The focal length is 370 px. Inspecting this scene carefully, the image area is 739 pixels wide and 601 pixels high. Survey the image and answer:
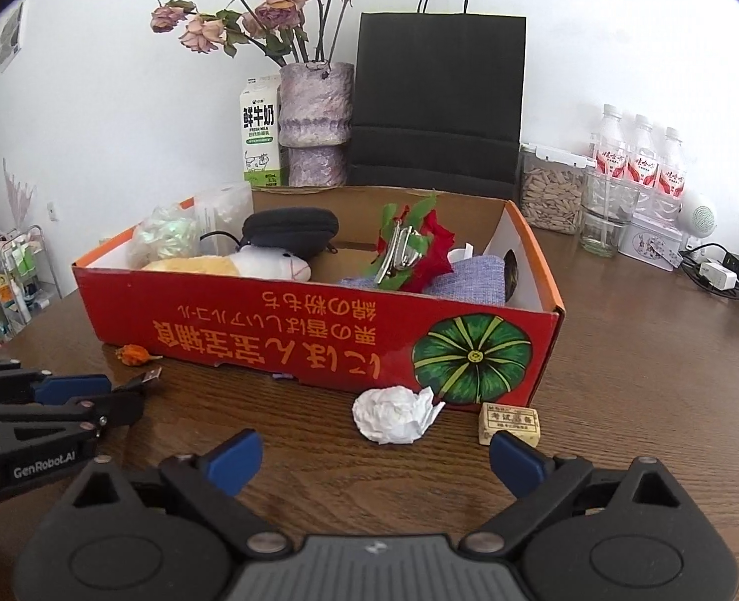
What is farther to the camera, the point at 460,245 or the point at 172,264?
the point at 460,245

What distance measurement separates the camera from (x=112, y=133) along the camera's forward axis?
829 mm

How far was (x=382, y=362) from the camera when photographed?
189mm

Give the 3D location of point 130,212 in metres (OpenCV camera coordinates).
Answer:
(-0.727, -0.291, 0.945)

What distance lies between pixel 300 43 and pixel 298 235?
1.356 ft

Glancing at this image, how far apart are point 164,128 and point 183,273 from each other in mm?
842

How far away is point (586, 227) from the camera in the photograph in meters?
0.459

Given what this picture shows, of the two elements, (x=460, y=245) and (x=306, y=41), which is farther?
(x=306, y=41)

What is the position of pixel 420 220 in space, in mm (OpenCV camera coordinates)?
(31, -50, 228)

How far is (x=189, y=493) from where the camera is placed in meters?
0.063

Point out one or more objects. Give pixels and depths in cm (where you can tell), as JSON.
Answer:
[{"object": "dark pouch", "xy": [290, 230], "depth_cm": 27.2}, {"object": "crumpled white paper ball", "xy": [395, 415], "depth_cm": 17.4}, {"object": "box", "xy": [277, 330], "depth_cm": 19.5}, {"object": "red flower", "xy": [431, 258], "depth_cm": 22.3}, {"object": "small beige block", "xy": [509, 425]}, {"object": "plush toy", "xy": [258, 265], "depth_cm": 25.9}]

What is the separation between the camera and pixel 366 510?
0.477 ft

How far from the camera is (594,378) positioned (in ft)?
0.733

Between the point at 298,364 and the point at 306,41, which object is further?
the point at 306,41

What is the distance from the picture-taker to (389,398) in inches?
7.03

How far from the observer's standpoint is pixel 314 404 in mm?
204

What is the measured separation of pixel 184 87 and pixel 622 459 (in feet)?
3.298

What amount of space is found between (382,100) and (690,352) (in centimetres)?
52.1
